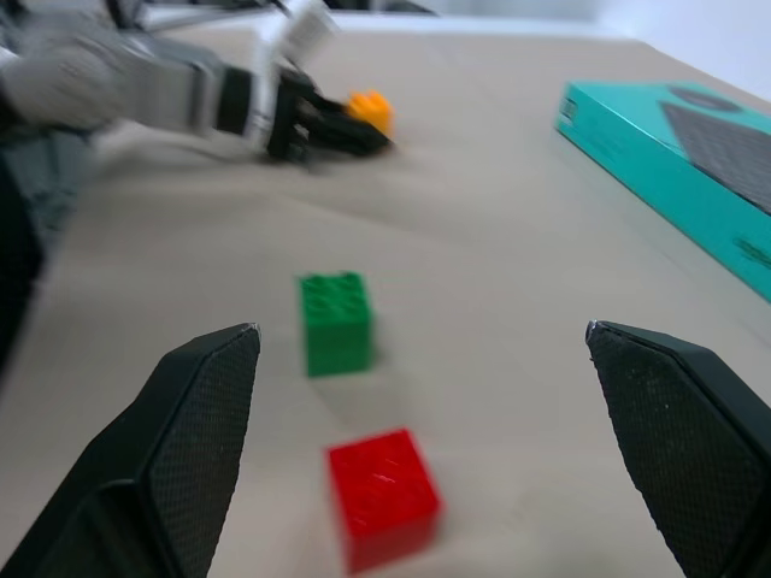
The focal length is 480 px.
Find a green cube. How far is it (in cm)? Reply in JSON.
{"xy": [335, 304], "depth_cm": 20.6}
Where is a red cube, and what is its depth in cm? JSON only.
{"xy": [387, 499], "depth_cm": 14.1}
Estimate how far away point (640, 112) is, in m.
0.391
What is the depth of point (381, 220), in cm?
31.5
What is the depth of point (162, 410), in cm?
6.4
